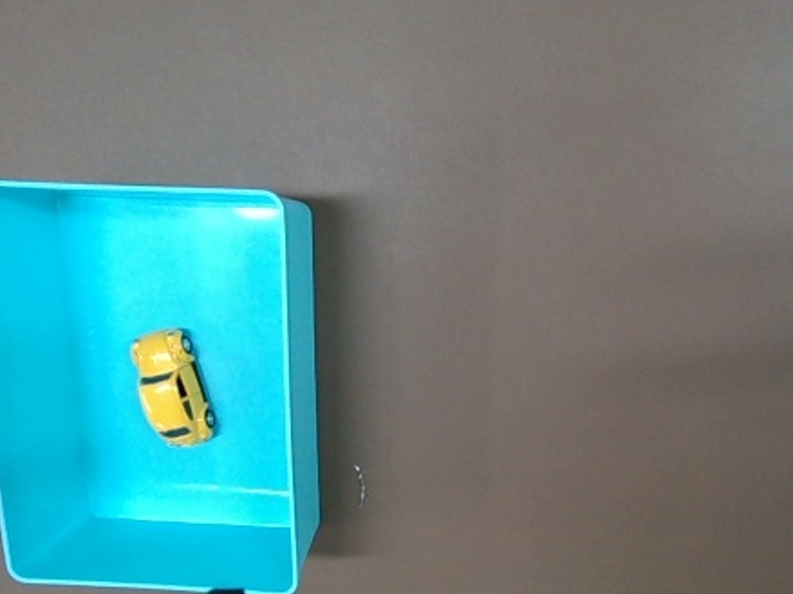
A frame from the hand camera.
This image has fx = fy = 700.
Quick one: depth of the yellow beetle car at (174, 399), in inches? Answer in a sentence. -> The yellow beetle car at (174, 399) sits 23.5 inches from the camera.
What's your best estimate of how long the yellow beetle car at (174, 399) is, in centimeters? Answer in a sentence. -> The length of the yellow beetle car at (174, 399) is about 10.2 centimeters.
